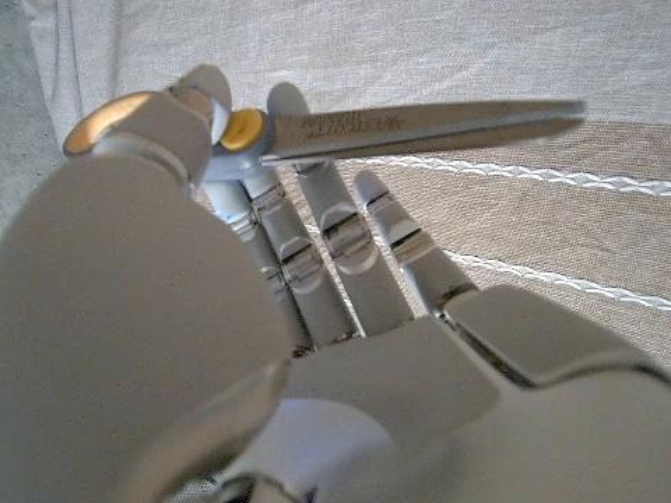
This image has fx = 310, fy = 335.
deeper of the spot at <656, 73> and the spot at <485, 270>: the spot at <485, 270>
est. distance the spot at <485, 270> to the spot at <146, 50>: 26.0 inches
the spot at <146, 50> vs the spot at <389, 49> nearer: the spot at <389, 49>
